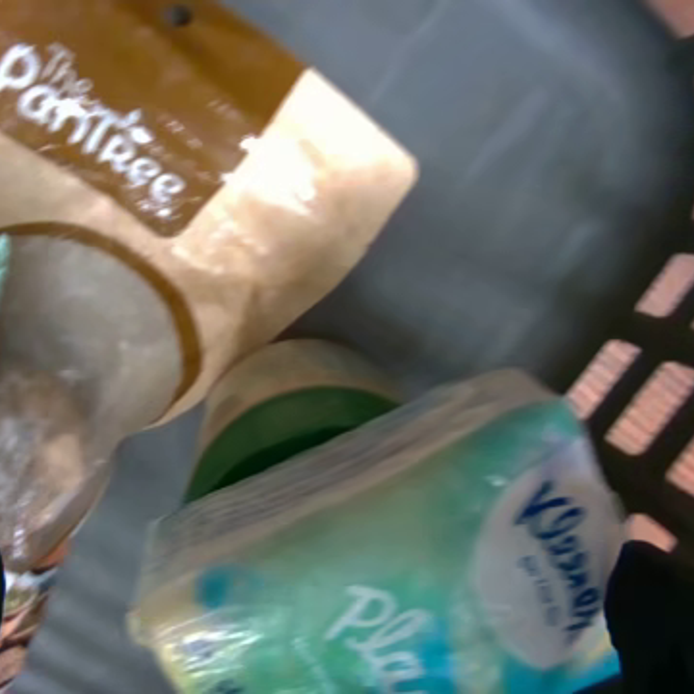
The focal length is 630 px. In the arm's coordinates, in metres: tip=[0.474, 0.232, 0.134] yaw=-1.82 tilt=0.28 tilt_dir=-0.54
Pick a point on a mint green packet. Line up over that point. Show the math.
Mint green packet: pixel (392, 567)
Spot straight below the gripper: (290, 570)
Offset right in the picture ≈ 0.014 m
Offset up in the picture ≈ 0.002 m
Picture right, in the arm's axes = (cos(yaw), sin(yaw)) = (cos(-1.82), sin(-1.82)) = (-0.247, -0.969)
Picture up, in the arm's axes = (-sin(yaw), cos(yaw)) = (0.969, -0.247)
Move = offset right * picture right + offset up * picture up = 0.014 * (-0.247, -0.969) + 0.002 * (0.969, -0.247) = (-0.002, -0.014) m
Target = tip + move = (0.474, 0.232) + (-0.002, -0.014) = (0.472, 0.218) m
Length of the move = sqrt((-0.002)^2 + (-0.014)^2) = 0.014 m
Already lined up (within 0.02 m)? 0.014 < 0.02, so yes
